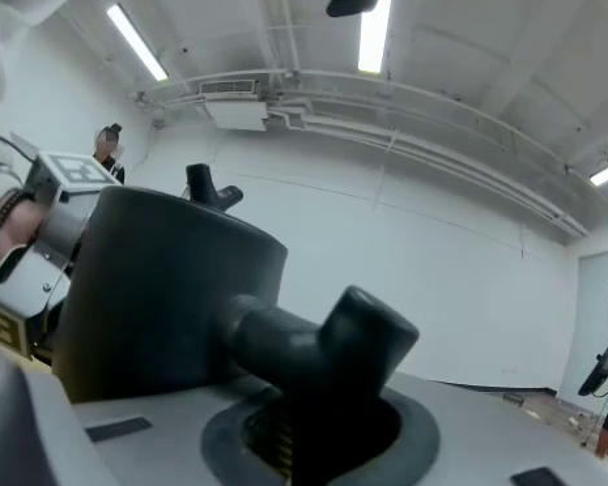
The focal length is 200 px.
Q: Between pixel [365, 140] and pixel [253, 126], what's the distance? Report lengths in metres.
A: 1.84 m
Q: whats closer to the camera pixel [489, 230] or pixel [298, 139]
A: Pixel [489, 230]
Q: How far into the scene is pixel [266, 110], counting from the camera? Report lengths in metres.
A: 2.65 m
